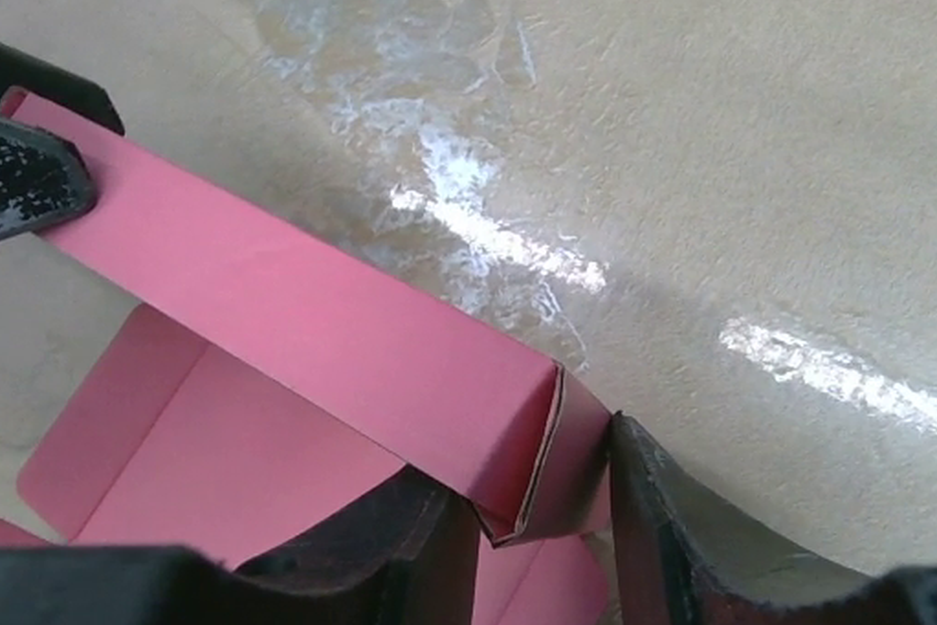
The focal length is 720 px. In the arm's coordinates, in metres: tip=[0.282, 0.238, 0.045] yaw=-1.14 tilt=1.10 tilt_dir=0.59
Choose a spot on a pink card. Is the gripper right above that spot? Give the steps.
Pink card: pixel (277, 378)
Spot straight below the gripper: (545, 431)
Gap right in the picture ≈ -0.028 m
Gap up in the picture ≈ 0.004 m
Picture right, in the arm's axes = (cos(yaw), sin(yaw)) = (cos(-1.14), sin(-1.14)) = (0.418, -0.909)
Picture up, in the arm's axes = (-sin(yaw), cos(yaw)) = (0.909, 0.418)
Move = gap right × picture right + gap up × picture up = -0.028 × (0.418, -0.909) + 0.004 × (0.909, 0.418) = (-0.008, 0.027) m
Target = tip + move = (0.282, 0.238) + (-0.008, 0.027) = (0.274, 0.265) m
Distance to move = √((-0.008)² + 0.027²) = 0.028 m
Lined up (within 0.02 m)? 0.028 ≥ 0.02, so no
